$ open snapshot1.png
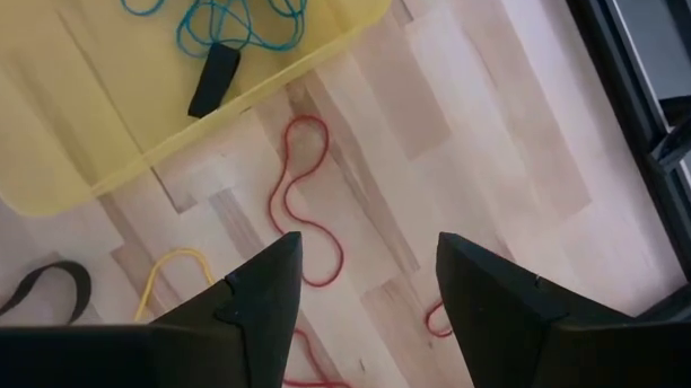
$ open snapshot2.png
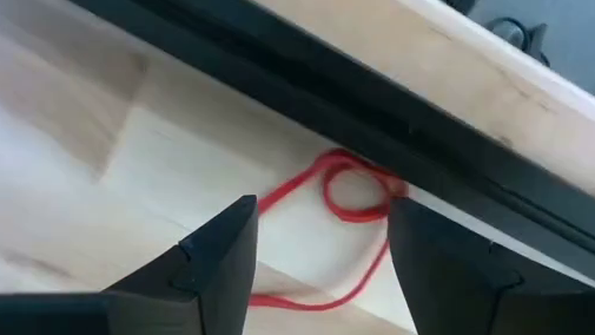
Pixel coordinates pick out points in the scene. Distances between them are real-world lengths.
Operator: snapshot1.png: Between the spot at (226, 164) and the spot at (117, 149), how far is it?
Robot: 7.8 cm.
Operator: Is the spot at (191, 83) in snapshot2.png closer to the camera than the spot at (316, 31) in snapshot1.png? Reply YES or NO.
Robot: YES.
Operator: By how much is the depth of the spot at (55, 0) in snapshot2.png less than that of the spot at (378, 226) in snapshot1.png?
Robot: 19.5 cm.
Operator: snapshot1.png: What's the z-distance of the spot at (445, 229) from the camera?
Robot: 30.4 cm.
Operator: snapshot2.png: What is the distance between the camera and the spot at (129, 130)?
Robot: 11.4 cm.
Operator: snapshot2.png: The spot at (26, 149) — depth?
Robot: 11.7 cm.
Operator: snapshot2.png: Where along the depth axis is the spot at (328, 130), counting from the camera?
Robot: 9.9 cm.
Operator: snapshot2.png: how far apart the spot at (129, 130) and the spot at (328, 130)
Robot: 6.0 cm.
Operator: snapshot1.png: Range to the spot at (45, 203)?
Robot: 26.1 cm.
